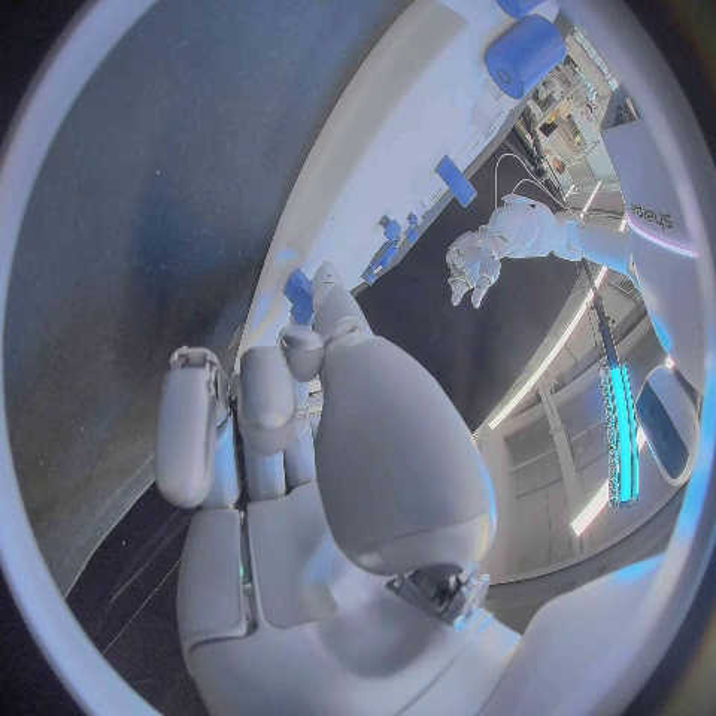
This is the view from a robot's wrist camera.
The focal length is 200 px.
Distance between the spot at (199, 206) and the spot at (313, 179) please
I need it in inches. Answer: 1.8 inches
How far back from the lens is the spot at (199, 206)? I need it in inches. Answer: 1.7 inches
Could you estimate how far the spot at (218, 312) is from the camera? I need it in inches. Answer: 3.5 inches
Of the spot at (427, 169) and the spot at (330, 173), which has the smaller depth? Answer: The spot at (330, 173)
